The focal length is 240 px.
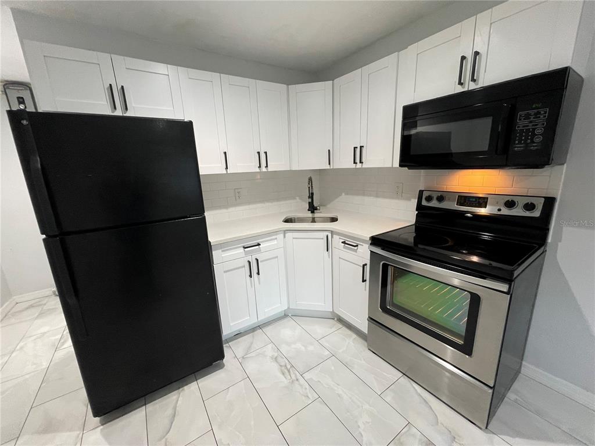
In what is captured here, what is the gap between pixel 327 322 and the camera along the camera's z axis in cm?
225

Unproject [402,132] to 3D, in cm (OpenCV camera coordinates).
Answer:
(74, -64, 167)

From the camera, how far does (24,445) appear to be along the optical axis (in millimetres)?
1320

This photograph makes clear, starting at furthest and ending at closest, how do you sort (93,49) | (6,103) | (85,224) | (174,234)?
(6,103) → (93,49) → (174,234) → (85,224)

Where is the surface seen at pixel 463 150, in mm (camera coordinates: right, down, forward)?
(974, -423, 1392)

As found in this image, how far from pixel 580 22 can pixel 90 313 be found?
2735 mm

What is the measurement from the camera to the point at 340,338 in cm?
202

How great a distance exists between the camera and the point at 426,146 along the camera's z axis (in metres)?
1.56

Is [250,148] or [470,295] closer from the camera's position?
[470,295]

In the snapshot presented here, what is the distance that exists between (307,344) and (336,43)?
260 cm

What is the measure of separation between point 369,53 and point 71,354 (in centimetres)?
368

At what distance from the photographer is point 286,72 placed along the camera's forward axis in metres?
2.60

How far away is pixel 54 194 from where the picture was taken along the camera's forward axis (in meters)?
1.11

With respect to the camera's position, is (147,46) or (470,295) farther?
(147,46)

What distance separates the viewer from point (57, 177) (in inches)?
43.8

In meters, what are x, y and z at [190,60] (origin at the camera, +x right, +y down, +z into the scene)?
(-0.93, -1.42, 2.08)

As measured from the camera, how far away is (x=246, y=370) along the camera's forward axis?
1741 millimetres

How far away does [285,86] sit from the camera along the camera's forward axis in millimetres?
2262

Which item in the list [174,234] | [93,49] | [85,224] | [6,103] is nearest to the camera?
[85,224]

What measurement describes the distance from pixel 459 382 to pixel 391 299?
54cm

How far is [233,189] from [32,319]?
2511 mm

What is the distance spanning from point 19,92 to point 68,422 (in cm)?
311

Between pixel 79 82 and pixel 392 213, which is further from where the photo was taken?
pixel 392 213
